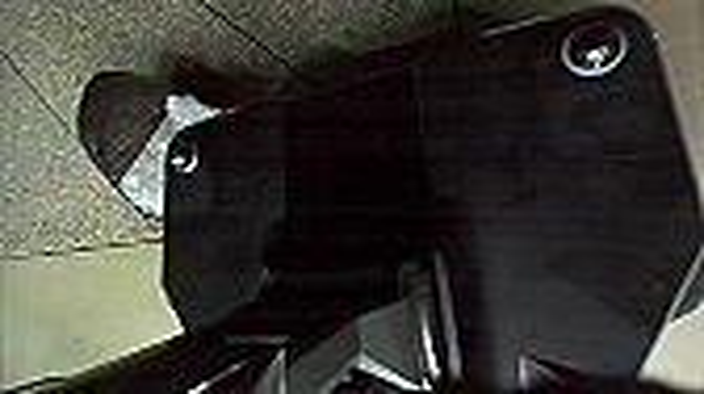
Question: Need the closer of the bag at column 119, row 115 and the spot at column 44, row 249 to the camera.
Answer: bag at column 119, row 115

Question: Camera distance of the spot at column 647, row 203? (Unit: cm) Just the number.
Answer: 33.5

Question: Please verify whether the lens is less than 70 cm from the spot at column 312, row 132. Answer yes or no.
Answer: Yes

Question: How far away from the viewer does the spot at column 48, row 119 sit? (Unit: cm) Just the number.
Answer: 114.1

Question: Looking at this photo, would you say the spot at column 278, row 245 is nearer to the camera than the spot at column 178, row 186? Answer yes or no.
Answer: Yes

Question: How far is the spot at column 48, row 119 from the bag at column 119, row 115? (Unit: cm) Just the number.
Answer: 64.3

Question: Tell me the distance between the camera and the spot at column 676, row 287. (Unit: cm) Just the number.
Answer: 31.9

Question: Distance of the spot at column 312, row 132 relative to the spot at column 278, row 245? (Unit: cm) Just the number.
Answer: 15.3

